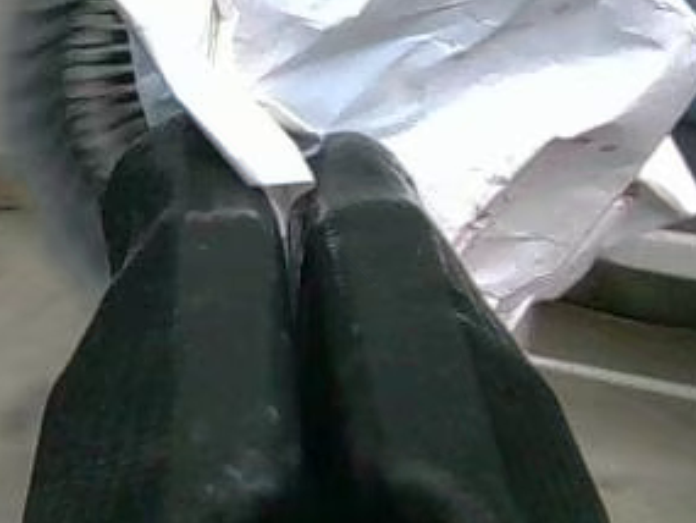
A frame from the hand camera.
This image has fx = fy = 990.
Prompt: Tell me the distance between the camera and the surface at [357, 316]. Use a full sentence.
Response: The distance from the camera to the surface at [357, 316] comes out to 6.8 centimetres.

Prompt: What's the camera depth reading for the surface at [509, 135]? Answer in a sentence.
Response: The distance from the camera to the surface at [509, 135] is 11.9 centimetres.

Prompt: Which is farther from the spot the photo was taken from, the surface at [42, 186] or the surface at [499, 304]? Answer in a sentence.
Response: For the surface at [42, 186] versus the surface at [499, 304], the deeper object is the surface at [42, 186].

Prompt: Can you tell how far the surface at [621, 123] is from the camera? Answer in a sentence.
Response: As far as I can tell, the surface at [621, 123] is 12.0 centimetres from the camera.

Prompt: How far does the surface at [272, 72] lie from the point of view of this shot? Answer in a sentence.
Response: Looking through the camera, the surface at [272, 72] is about 10.8 centimetres away.

Prompt: The surface at [514, 52] — depth? Answer in a sentence.
Response: The camera is separated from the surface at [514, 52] by 11.9 centimetres.

Prompt: In three-dimensional space, how far apart are the surface at [499, 304] and the surface at [357, 316]? Answer in a sentence.
Response: The segment joining the surface at [499, 304] and the surface at [357, 316] has a length of 6.3 centimetres.

